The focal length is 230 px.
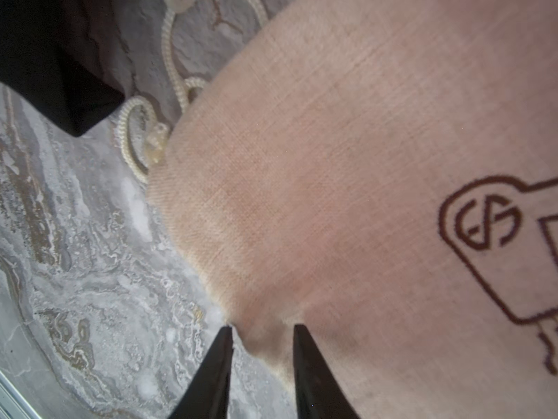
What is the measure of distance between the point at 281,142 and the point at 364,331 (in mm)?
80

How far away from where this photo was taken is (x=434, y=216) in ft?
0.294

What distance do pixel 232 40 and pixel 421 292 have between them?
11.7 centimetres

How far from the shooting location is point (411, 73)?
8.0 centimetres

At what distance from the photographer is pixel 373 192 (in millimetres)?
91

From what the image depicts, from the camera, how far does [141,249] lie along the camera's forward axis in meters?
0.124

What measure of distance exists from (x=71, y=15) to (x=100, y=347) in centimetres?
18.1

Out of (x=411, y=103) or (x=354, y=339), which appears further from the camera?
(x=354, y=339)

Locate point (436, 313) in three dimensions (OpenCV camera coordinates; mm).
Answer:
(60, 37, 96)

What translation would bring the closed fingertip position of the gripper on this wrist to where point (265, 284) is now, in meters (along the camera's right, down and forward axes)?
(0.001, -0.018, 0.010)

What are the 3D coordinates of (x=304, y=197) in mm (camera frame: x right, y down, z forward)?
(10, -5, 96)

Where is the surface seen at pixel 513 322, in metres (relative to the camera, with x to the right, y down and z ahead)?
(0.083, 0.037, 0.092)

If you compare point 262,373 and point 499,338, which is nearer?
point 499,338

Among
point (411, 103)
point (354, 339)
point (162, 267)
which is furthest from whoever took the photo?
point (162, 267)

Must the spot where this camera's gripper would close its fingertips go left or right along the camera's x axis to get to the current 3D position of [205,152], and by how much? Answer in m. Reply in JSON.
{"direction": "left", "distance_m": 0.023}

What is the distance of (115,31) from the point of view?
3.89 inches

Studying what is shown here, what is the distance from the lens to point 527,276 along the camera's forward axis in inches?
3.46

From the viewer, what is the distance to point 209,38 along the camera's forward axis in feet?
0.299

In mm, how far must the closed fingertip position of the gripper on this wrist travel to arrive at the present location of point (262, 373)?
42

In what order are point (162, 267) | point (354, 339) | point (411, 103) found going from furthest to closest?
point (162, 267) → point (354, 339) → point (411, 103)

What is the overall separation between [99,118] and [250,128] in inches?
2.84

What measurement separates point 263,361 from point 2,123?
19.6cm

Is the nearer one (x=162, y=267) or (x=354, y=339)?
(x=354, y=339)

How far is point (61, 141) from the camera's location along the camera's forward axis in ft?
0.392

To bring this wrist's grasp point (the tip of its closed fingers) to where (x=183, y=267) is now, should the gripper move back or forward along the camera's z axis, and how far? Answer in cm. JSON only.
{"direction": "forward", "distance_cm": 2.5}

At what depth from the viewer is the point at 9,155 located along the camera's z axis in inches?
5.14
